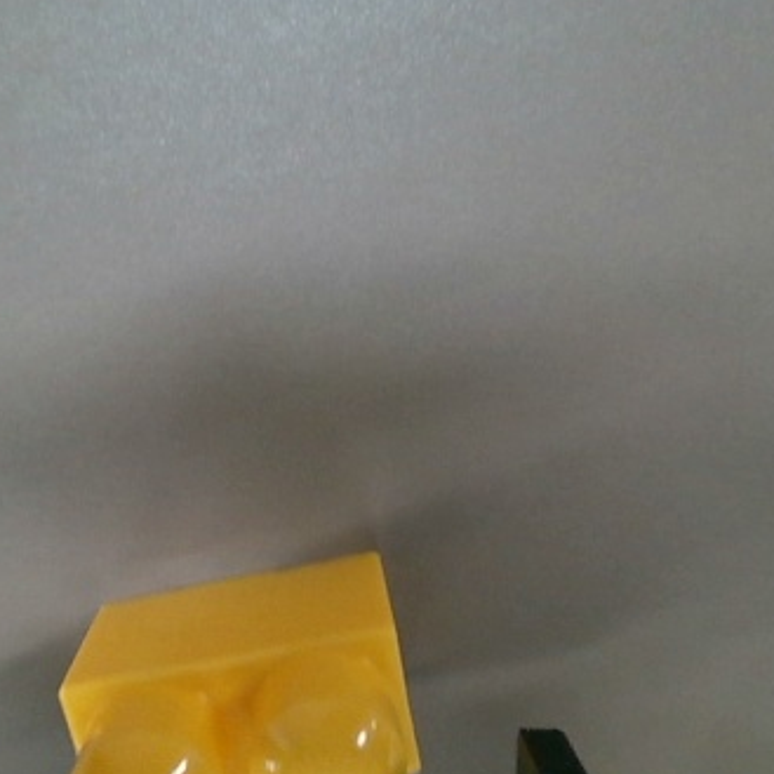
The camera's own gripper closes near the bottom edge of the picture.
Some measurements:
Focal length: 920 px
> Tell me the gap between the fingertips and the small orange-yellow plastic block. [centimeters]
It measures 1.6 cm.
